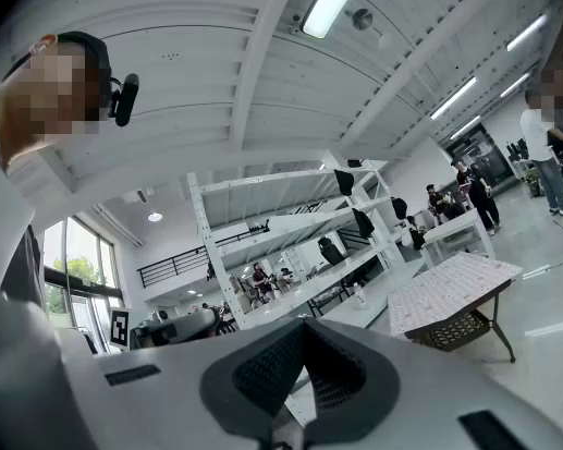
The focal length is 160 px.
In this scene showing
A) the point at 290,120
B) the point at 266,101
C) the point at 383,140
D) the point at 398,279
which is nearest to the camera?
the point at 398,279

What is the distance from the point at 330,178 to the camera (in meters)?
1.586

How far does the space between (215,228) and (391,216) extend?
5135 mm

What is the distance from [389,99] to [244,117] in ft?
6.605

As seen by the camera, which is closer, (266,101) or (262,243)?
(262,243)

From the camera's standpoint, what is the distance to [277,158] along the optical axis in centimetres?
215.9

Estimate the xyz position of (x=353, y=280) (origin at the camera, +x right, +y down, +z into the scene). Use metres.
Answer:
(1.017, 0.794, 2.115)

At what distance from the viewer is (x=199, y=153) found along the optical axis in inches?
68.70

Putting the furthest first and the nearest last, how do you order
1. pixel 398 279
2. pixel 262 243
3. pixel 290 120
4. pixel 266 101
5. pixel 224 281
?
pixel 290 120, pixel 266 101, pixel 398 279, pixel 262 243, pixel 224 281

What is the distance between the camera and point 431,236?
1467mm

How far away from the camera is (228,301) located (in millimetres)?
746

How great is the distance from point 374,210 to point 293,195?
1.223 meters

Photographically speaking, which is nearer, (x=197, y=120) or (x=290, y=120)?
(x=197, y=120)

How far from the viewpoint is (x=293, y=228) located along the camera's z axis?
1.052 metres

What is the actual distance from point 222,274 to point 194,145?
5.449 ft

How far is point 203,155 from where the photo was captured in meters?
1.746

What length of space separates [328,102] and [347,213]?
5.387ft

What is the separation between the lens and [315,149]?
2.331 m

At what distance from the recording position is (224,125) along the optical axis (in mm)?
1716

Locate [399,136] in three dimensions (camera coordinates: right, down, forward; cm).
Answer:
(272.2, -221.1, 312.5)

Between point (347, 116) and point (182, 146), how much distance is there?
2322 mm

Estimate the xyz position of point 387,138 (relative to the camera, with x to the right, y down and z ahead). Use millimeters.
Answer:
(2323, -2037, 3089)
